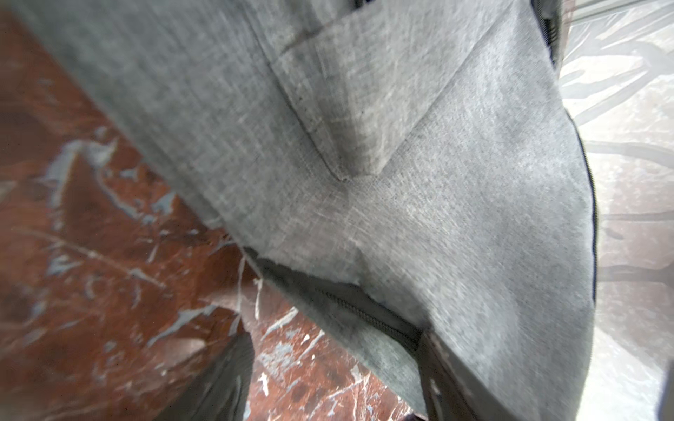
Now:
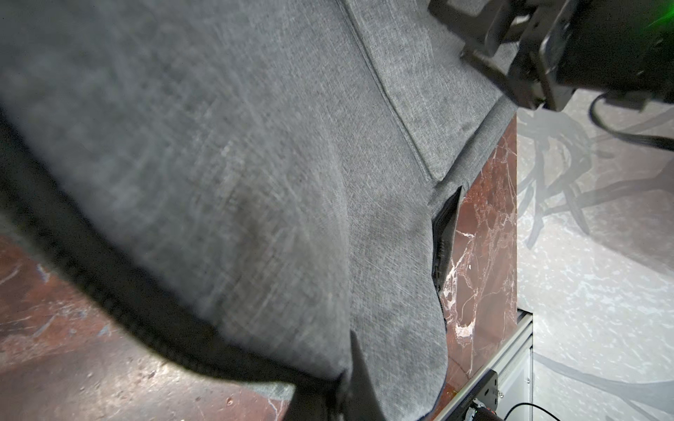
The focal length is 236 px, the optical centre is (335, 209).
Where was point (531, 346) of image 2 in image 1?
hidden
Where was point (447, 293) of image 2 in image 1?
hidden
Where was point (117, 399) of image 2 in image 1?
out of view
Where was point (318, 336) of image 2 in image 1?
moved
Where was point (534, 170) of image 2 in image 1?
hidden
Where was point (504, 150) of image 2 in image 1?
hidden
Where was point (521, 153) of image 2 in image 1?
hidden
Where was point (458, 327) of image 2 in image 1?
hidden
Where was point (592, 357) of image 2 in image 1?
out of view
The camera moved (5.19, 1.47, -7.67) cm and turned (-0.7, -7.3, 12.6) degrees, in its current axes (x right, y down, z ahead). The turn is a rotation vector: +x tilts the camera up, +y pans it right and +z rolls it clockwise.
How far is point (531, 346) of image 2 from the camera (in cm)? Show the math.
Match in image 1: hidden, so can't triangulate
Estimated depth ≈ 56.8 cm
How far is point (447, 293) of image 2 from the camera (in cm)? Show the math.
Match in image 1: hidden, so can't triangulate
Estimated depth ≈ 34.0 cm
